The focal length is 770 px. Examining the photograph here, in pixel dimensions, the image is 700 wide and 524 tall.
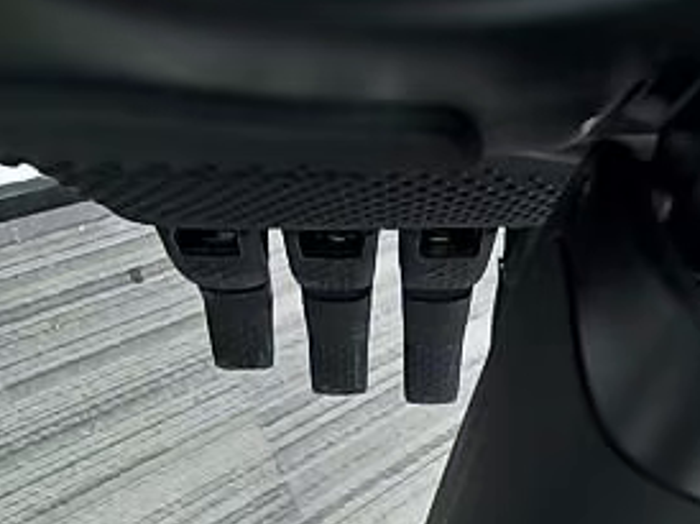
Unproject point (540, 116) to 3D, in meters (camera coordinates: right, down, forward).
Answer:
(0.015, -0.011, 0.061)

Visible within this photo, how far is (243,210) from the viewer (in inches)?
3.72

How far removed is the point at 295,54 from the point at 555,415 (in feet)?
0.108

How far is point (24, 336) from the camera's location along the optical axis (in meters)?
0.604

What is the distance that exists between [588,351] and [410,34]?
2.6 cm

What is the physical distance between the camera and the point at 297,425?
0.718 metres

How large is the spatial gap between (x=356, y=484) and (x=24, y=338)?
1.080 feet

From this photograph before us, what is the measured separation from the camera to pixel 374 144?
0.209 feet

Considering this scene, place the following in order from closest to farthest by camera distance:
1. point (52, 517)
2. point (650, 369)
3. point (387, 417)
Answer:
point (650, 369) < point (52, 517) < point (387, 417)

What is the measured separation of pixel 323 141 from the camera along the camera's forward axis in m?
0.063

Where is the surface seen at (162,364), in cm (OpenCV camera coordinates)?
(-15.6, 8.7, 65.8)

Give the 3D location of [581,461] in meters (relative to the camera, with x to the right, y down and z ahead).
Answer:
(0.018, 0.015, 0.058)

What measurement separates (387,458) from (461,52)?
746 mm

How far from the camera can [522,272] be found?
0.068m

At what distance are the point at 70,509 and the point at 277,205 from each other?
0.585 meters

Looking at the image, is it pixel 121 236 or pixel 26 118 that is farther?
pixel 121 236

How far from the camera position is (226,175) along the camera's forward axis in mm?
86

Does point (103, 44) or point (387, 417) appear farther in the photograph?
point (387, 417)

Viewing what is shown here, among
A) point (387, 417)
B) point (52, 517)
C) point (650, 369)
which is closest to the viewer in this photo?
point (650, 369)

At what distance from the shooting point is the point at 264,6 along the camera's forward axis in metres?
0.054

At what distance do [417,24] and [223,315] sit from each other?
12.4 centimetres

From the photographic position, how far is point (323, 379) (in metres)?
0.195
